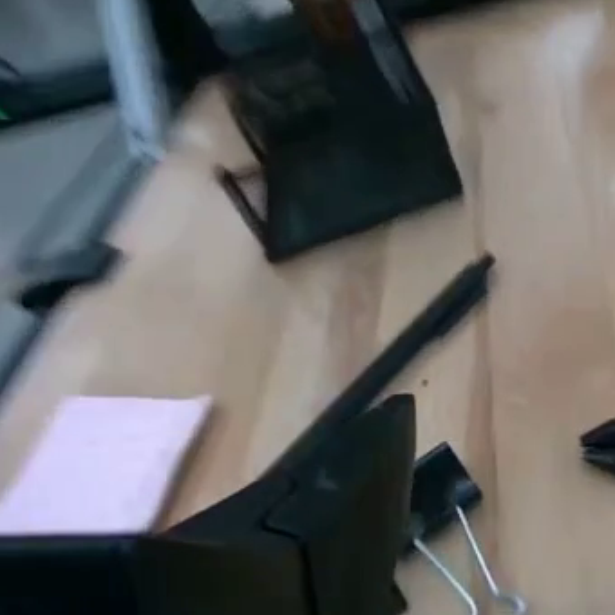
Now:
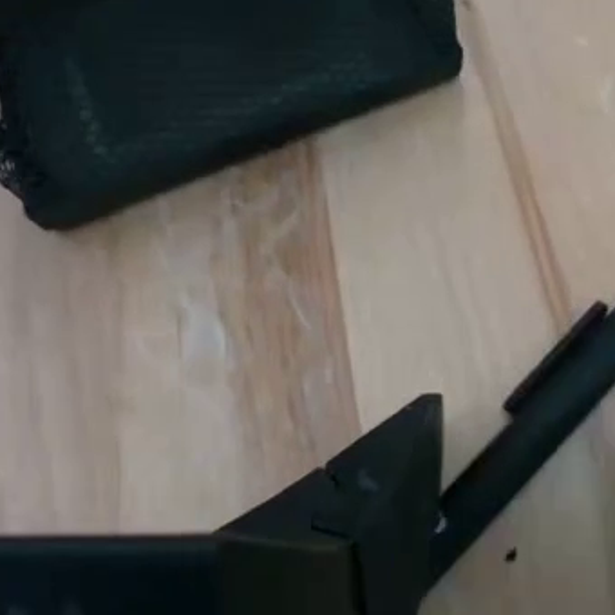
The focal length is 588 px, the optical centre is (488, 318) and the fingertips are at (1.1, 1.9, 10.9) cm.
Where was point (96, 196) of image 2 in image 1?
[292, 247]
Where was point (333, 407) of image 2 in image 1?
[366, 330]
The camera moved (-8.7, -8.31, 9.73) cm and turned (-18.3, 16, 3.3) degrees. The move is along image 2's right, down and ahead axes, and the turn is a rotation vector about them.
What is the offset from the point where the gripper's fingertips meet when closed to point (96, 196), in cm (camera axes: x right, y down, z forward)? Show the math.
In image 1: (292, 247)
Lens distortion: small
Without the rotation = (292, 247) rotated by (18.3, -16, -3.3) degrees = (38, 31)
Disparity in y = 31 - 196 = -165 px
Pixels from centre = 31 - 318 = -287 px
Depth = (focal length * move down - pixels from centre * move ahead) / disparity = (588 * (-8.31) - (-287) * 9.73) / (-165) = (-4886.28 - (-2792.51)) / (-165) = -2093.77 / (-165) = 12.7 cm
Right of the camera = (x - centre x) * depth / focal length = (96 - 488) * 12.7 / 588 = -8.5 cm
Down from the camera = (y - centre y) * depth / focal length = (196 - 318) * 12.7 / 588 = -2.6 cm
Offset = (right, down, depth) - fingertips = (-8.5, -2.6, 12.7) - (1.1, 1.9, 10.9) = (-9.6, -4.5, 1.8) cm
Between the fingers? no
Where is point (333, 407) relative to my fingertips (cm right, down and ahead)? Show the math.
In image 1: (366, 330)
Lens distortion: small
Without the rotation = (366, 330) rotated by (18.3, -16, -3.3) degrees = (162, 140)
Disparity in y = 140 - 407 = -267 px
Pixels from centre = 140 - 318 = -178 px
Depth = (focal length * move down - pixels from centre * move ahead) / disparity = (588 * (-8.31) - (-178) * 9.73) / (-267) = (-4886.28 - (-1731.94)) / (-267) = -3154.34 / (-267) = 11.8 cm
Right of the camera = (x - centre x) * depth / focal length = (333 - 488) * 11.8 / 588 = -3.1 cm
Down from the camera = (y - centre y) * depth / focal length = (407 - 318) * 11.8 / 588 = 1.8 cm
Offset = (right, down, depth) - fingertips = (-3.1, 1.8, 11.8) - (1.1, 1.9, 10.9) = (-4.2, -0.1, 0.9) cm
Between the fingers? maybe
